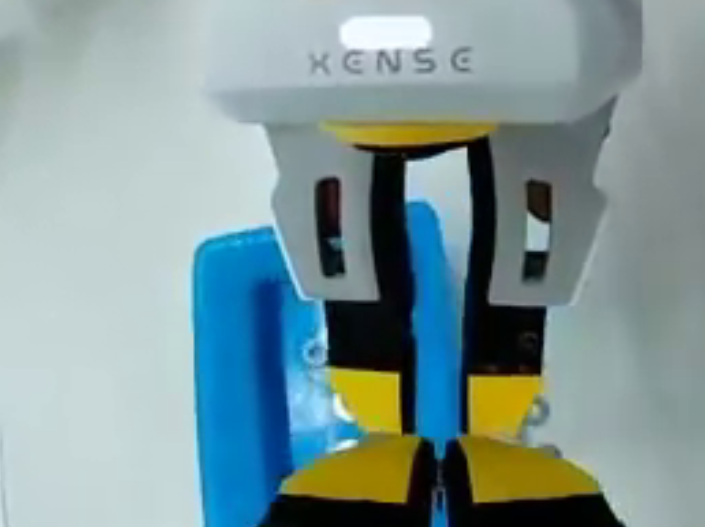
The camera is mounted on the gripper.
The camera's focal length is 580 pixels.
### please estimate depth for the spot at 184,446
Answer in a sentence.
From where the picture was taken, the spot at 184,446 is about 312 mm away.

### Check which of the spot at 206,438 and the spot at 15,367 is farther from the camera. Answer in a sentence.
Between the spot at 15,367 and the spot at 206,438, the one that lies farther from the camera is the spot at 15,367.

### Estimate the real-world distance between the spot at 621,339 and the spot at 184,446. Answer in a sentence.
From the spot at 621,339 to the spot at 184,446 it is 242 mm.

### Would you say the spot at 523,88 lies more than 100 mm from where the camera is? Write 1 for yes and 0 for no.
0

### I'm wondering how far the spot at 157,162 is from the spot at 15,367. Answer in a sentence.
The spot at 15,367 and the spot at 157,162 are 187 mm apart.

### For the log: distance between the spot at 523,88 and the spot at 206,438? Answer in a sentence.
The spot at 523,88 and the spot at 206,438 are 235 mm apart.

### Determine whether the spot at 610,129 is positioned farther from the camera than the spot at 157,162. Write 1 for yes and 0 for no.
0

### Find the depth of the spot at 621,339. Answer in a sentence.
The estimated depth of the spot at 621,339 from the camera is 258 mm.

